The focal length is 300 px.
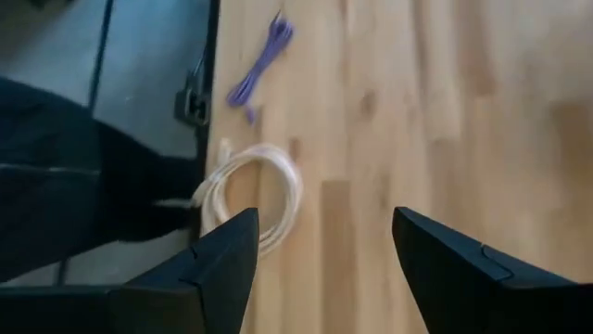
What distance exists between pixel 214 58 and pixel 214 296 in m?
0.508

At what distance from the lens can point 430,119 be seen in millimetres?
371

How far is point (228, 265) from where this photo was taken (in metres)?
0.073

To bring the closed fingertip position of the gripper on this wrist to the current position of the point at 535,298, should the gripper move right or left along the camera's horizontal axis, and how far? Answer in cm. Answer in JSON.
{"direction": "right", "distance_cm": 2.8}

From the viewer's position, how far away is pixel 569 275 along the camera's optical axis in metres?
0.295

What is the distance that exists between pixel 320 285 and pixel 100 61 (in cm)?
225.8

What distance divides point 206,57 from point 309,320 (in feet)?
1.446

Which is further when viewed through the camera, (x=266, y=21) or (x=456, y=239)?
(x=266, y=21)

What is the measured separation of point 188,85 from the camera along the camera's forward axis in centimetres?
46.1

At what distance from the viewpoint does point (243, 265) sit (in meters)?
0.085

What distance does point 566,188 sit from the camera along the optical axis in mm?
310

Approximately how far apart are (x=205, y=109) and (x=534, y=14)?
1.493 ft

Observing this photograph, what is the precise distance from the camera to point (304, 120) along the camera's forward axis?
0.429 meters

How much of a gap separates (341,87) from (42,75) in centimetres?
267.2

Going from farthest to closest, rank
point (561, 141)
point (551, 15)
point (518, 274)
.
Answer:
point (551, 15)
point (561, 141)
point (518, 274)

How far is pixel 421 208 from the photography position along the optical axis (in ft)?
1.158

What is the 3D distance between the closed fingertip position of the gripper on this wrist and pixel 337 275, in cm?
28.6

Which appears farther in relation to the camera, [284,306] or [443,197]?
[284,306]

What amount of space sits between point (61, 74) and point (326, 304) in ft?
8.418

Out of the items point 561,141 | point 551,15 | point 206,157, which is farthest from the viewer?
point 206,157

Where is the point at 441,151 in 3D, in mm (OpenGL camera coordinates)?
(167, 19, -359)

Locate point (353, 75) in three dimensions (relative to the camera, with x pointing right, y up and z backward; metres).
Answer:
(0.071, 0.128, -0.418)

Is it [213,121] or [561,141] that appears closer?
[561,141]

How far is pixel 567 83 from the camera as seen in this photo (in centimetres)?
33.0

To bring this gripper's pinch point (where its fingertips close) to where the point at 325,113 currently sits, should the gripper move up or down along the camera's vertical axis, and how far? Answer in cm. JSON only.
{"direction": "up", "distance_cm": 9.3}

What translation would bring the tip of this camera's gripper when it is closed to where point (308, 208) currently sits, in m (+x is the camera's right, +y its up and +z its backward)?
(-0.003, -0.036, -0.290)

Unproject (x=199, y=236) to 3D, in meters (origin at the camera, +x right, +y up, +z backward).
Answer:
(-0.152, -0.102, -0.444)
